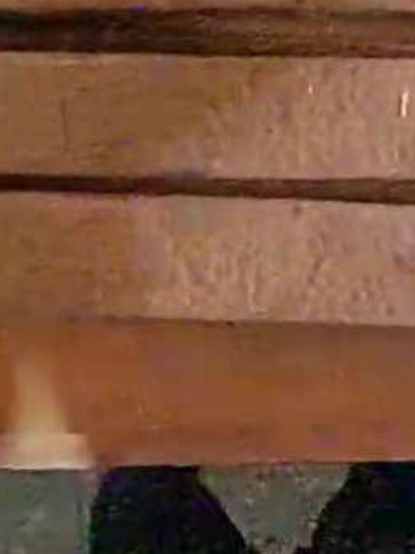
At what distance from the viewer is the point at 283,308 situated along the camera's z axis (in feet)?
1.67

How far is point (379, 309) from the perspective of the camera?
51.1 cm

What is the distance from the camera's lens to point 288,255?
1.672 feet

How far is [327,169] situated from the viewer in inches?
19.82

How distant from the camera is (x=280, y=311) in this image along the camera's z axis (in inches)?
20.13

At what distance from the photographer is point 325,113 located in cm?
49.7

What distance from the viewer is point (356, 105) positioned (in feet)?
1.63

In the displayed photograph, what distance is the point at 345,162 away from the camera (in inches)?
19.69
